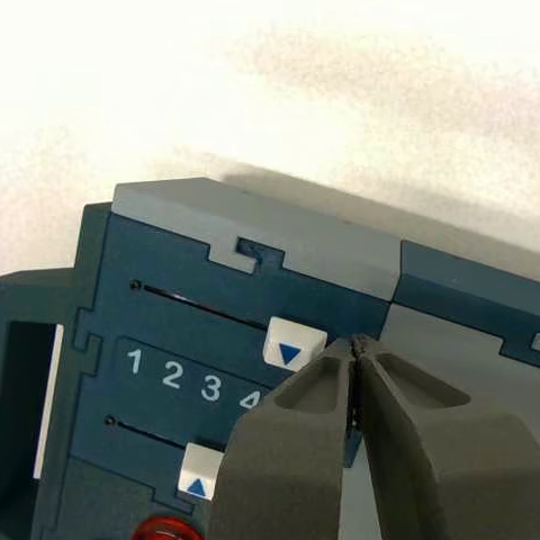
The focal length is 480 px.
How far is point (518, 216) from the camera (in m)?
0.221
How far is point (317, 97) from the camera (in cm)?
22.4
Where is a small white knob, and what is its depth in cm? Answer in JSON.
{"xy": [295, 343], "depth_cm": 14.9}
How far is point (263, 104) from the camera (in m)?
0.229
